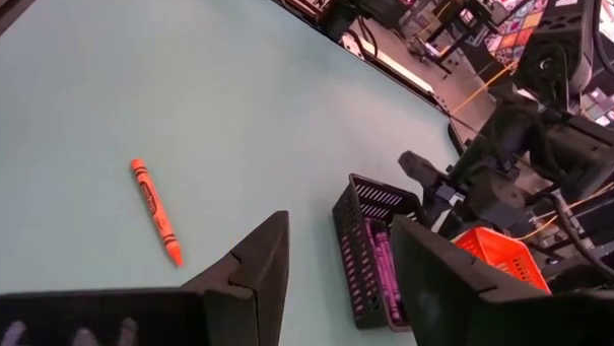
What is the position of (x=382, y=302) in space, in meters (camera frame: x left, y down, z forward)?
(-0.064, 0.110, 0.277)

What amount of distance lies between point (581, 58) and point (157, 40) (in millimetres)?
446

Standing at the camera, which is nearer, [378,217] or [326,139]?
[378,217]

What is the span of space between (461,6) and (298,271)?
4.611 metres

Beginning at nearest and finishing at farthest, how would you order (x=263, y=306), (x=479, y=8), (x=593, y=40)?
1. (x=263, y=306)
2. (x=593, y=40)
3. (x=479, y=8)

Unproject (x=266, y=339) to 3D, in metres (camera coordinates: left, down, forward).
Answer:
(0.009, 0.038, 0.076)

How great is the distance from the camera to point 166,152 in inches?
11.21

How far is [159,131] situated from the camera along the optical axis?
29.4 centimetres

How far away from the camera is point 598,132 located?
32.2cm

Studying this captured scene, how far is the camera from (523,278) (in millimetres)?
482

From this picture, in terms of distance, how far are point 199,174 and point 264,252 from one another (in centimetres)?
23.3

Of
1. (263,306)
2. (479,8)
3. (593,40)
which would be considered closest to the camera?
(263,306)

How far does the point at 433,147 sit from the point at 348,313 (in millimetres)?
475

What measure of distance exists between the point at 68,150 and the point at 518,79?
44.5 centimetres

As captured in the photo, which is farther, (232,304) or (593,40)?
(593,40)

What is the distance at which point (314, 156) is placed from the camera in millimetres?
409

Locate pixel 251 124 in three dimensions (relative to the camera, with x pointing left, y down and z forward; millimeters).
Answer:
(63, -55, 376)

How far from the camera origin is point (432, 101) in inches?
33.26

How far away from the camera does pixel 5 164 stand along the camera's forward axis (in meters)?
0.208

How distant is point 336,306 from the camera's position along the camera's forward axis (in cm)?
29.2

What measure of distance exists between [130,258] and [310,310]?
0.144 metres

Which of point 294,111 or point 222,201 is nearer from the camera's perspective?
point 222,201

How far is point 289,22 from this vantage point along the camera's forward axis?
610mm
